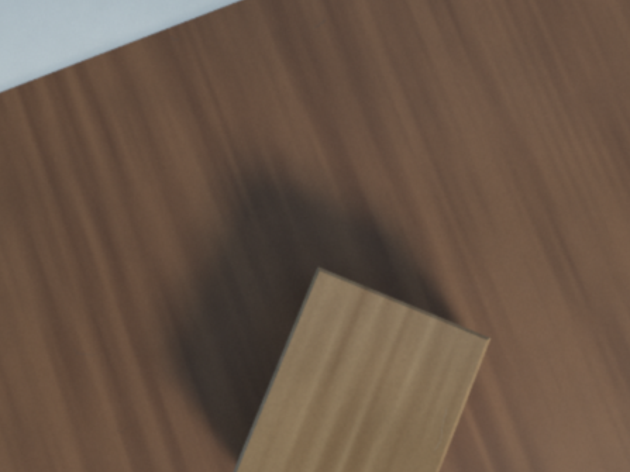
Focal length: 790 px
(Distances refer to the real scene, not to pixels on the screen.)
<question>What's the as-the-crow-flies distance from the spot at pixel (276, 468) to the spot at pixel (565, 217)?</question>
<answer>10.3 cm</answer>
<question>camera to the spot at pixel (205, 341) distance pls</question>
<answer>21.7 cm</answer>
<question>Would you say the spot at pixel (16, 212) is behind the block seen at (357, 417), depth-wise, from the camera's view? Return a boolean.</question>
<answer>true</answer>
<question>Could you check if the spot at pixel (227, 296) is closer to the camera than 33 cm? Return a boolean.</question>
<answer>true</answer>
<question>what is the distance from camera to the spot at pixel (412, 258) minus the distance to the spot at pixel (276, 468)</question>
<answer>3.5 cm</answer>
